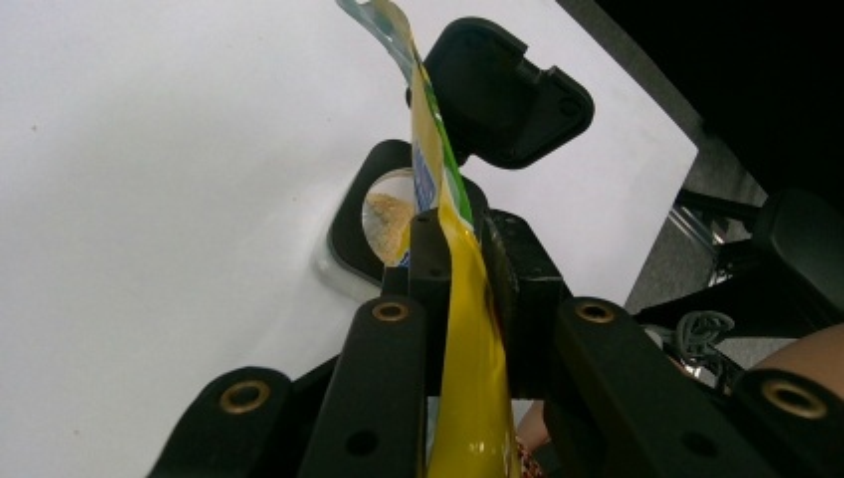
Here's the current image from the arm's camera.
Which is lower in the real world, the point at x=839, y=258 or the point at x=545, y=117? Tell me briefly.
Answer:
It's the point at x=839, y=258.
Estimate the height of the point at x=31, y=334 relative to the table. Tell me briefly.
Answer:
Its height is 0.0 in.
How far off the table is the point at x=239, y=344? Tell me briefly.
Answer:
It's 0.0 in up.
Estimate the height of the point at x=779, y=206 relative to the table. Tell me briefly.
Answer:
Its height is 2.8 in.
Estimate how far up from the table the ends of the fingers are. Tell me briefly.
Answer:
The drop is 7.3 in.
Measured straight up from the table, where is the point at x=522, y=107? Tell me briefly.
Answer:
It's 5.4 in up.
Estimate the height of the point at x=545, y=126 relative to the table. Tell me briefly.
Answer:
It's 5.3 in up.
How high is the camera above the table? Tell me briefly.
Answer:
The camera is at 11.2 in.
